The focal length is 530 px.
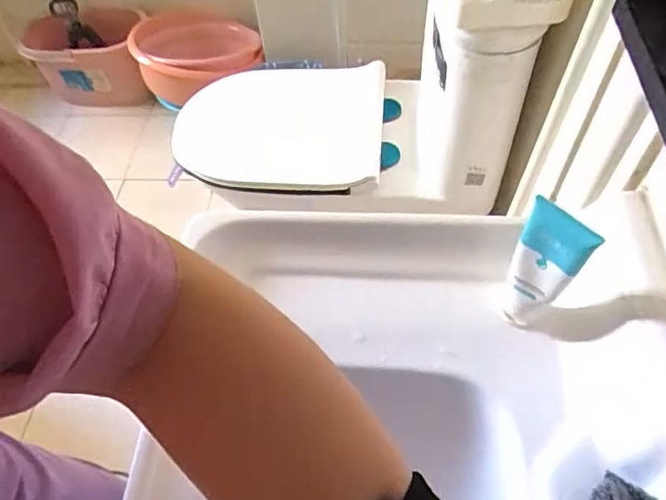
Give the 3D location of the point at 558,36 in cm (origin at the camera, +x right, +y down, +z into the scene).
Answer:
(31.2, -29.6, 73.0)

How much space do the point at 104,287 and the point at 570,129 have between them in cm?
63.9

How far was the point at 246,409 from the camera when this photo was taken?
0.764 ft

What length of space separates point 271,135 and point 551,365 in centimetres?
103.8

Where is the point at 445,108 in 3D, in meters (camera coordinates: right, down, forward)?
(0.182, -0.231, 0.859)

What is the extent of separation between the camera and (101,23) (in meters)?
1.717

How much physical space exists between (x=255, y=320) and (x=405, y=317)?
0.347 m

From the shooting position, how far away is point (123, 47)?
1.564 metres

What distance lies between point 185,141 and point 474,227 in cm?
101.1

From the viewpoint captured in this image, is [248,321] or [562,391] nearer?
[248,321]

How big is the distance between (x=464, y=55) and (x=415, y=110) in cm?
32.7

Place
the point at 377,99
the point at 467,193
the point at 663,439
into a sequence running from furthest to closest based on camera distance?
the point at 377,99
the point at 467,193
the point at 663,439

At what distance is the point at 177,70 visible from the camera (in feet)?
4.744

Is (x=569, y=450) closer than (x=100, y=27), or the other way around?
(x=569, y=450)

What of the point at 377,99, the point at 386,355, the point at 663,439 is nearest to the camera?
the point at 663,439

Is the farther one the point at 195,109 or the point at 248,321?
the point at 195,109

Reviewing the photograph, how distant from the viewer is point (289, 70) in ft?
4.042

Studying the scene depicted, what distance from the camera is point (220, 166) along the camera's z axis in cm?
142.7

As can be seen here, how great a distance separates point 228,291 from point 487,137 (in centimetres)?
74.3

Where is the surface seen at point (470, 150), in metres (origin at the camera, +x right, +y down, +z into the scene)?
(0.238, -0.173, 0.917)

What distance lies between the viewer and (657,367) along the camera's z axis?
45.2 centimetres

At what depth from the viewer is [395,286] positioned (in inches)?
22.65

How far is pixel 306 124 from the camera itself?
1.351 metres
